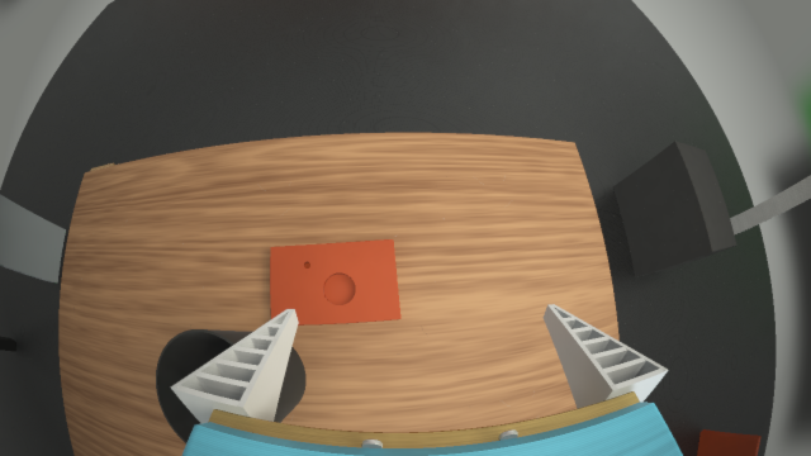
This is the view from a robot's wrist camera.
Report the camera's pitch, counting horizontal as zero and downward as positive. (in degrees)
71

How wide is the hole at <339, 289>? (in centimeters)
3.2

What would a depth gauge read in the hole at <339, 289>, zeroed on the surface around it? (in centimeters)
0.6

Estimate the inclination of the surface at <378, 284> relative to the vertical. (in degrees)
90

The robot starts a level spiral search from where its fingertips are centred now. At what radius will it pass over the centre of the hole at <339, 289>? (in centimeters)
6.5

